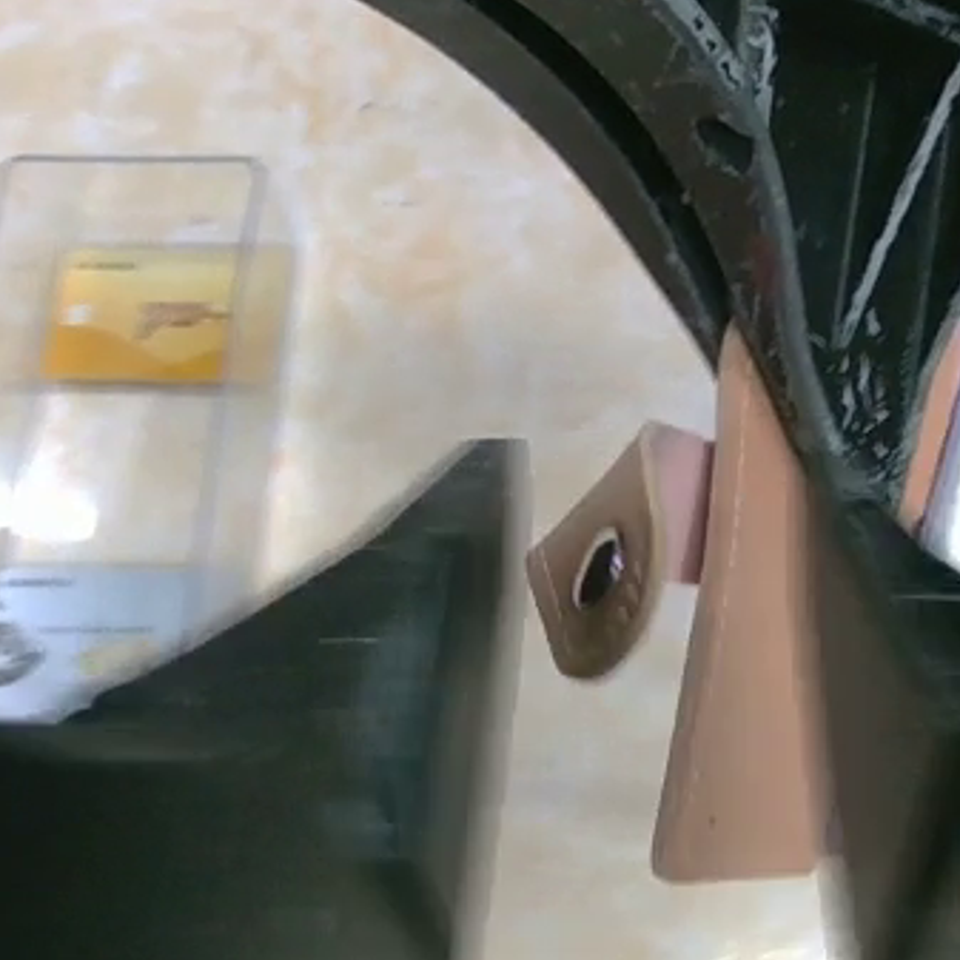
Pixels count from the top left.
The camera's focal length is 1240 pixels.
Input: the yellow-orange card seen at (138,323), width
(Unit: millimeters) Number only.
Output: 73
Input: Estimate the distance between the camera and the yellow-orange card seen at (138,323). (Unit: millimeters) Number only.
Output: 483
Input: How far does the pale card seen at (61,622) sit from the yellow-orange card seen at (138,323), in millimeters? Number only.
Output: 117
